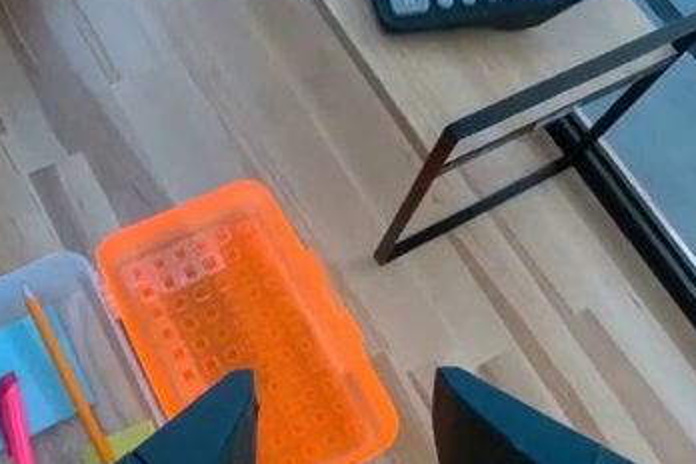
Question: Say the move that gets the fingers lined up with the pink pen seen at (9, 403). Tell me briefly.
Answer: Just 19.4 cm to the left and 16.2 cm down.

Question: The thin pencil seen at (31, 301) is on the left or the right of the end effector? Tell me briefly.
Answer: The thin pencil seen at (31, 301)? left.

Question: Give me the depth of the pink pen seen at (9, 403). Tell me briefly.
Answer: Approximately 41.7 cm.

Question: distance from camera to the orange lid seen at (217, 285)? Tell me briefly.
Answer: I'd say 47.7 cm.

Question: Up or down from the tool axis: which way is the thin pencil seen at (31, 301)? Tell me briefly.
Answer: Move the gripper down.

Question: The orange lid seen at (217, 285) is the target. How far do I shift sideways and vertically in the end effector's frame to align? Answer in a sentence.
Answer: It's 6.7 cm to the left and 11.2 cm down in the gripper's frame.

